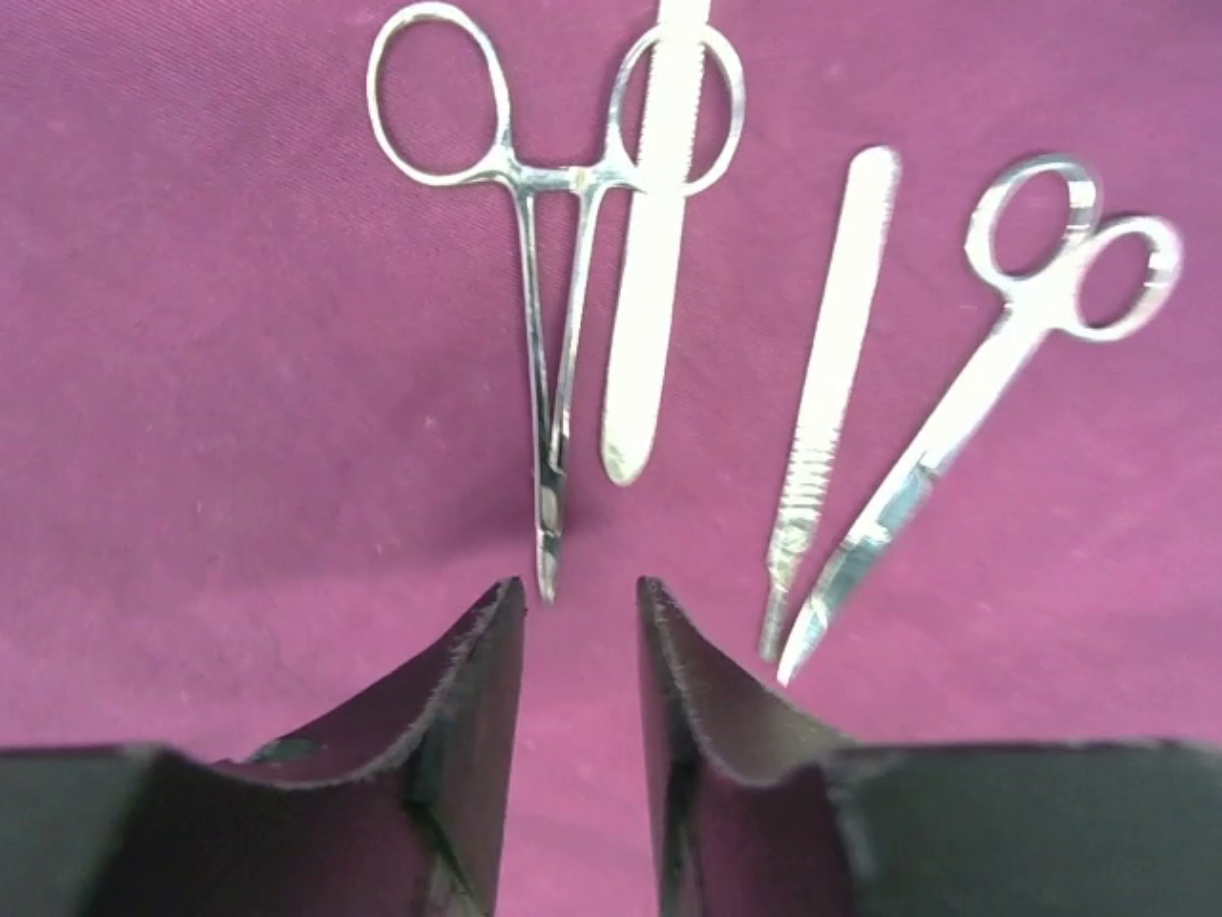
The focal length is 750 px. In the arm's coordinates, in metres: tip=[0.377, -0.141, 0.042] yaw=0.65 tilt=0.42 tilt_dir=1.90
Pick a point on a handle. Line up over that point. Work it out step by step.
Handle: pixel (493, 163)
Spot straight below the gripper: (571, 526)
Offset right in the image ~ -0.013 m
Offset up in the image ~ 0.077 m
Image right, in the arm's axes = (cos(yaw), sin(yaw)) = (cos(0.65), sin(0.65)) = (0.796, 0.605)
Image up, in the arm's axes = (-sin(yaw), cos(yaw)) = (-0.605, 0.796)
Move = offset right * image right + offset up * image up = -0.013 * (0.796, 0.605) + 0.077 * (-0.605, 0.796) = (-0.057, 0.053) m
New position = tip + move = (0.377, -0.141) + (-0.057, 0.053) = (0.320, -0.088) m
Distance to move = sqrt((-0.057)**2 + 0.053**2) = 0.078 m
Lined up to begin with (within 0.02 m)? 0.078 >= 0.02, so no
